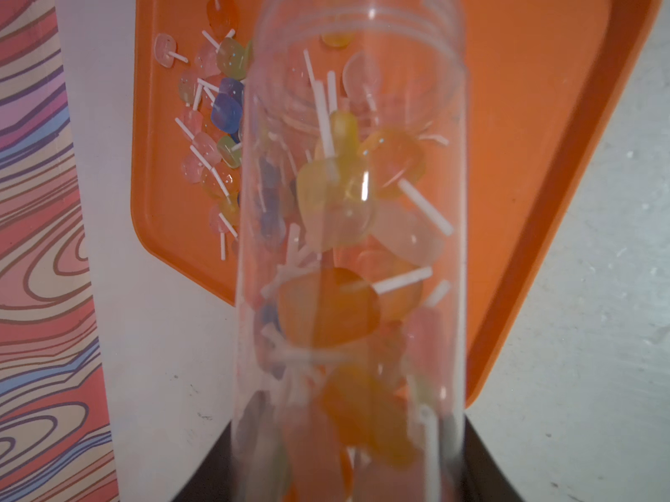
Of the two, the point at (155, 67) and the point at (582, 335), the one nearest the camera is the point at (582, 335).
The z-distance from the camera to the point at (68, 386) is 38 cm.
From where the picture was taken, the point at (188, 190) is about 23 cm away.
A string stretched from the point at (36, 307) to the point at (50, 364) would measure 8 cm.
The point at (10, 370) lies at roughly 33 cm from the camera.
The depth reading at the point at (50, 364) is 36 cm.
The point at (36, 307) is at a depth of 34 cm.
